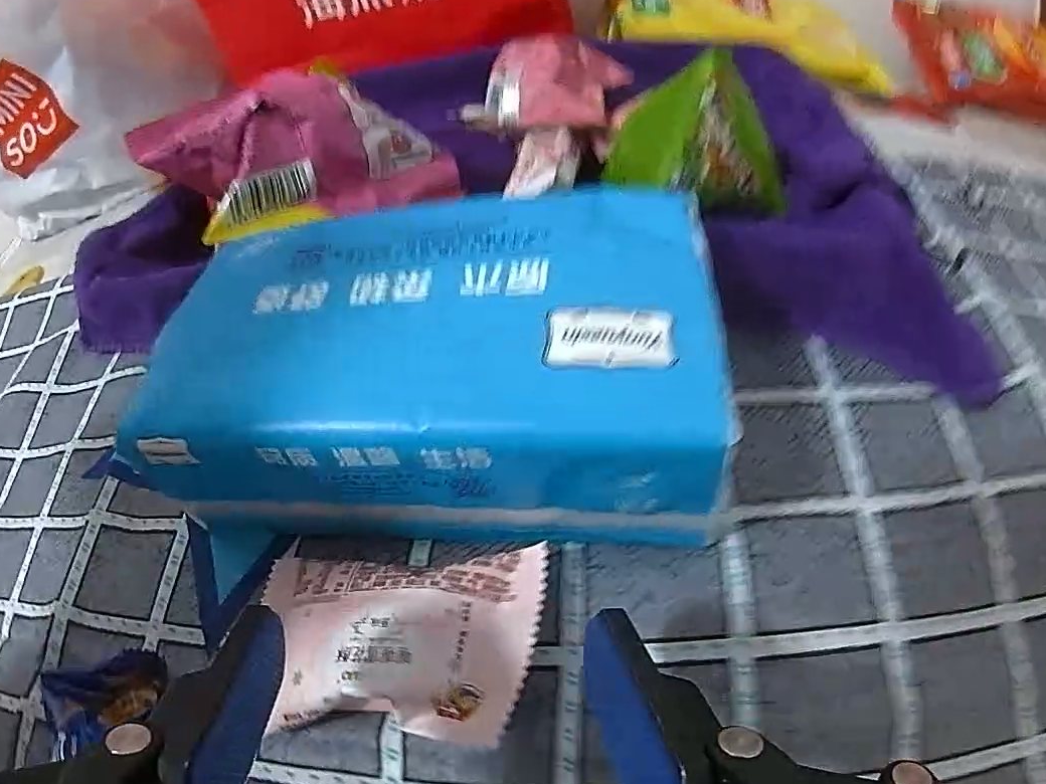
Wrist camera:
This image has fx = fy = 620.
1. Which of the green packet at pixel (693, 133) or the blue tissue pack does not have the other one to its left, from the camera's view?
the blue tissue pack
2. If the picture were rotated 90 degrees clockwise, would the green packet at pixel (693, 133) appear above or below the blue tissue pack?
below
